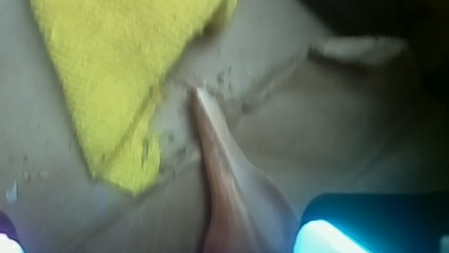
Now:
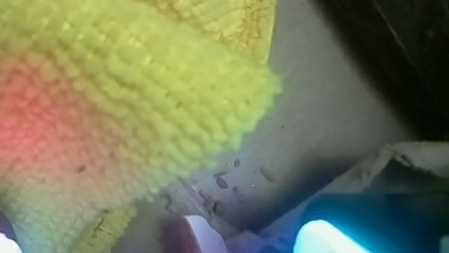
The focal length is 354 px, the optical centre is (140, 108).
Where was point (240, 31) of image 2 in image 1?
out of view
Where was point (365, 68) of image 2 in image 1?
[313, 11]
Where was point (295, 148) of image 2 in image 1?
[267, 61]
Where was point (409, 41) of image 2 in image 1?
out of view
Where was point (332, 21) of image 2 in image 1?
out of view
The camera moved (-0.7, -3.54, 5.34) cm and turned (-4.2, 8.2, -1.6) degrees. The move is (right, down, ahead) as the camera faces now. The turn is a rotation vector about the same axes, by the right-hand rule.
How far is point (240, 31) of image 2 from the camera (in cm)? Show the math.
In image 1: out of view, so can't triangulate
Depth by eye ≈ 6.1 cm
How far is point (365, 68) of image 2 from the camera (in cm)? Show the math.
In image 1: (313, 11)
Lens distortion: too large to triangulate
Depth by eye ≈ 8.3 cm
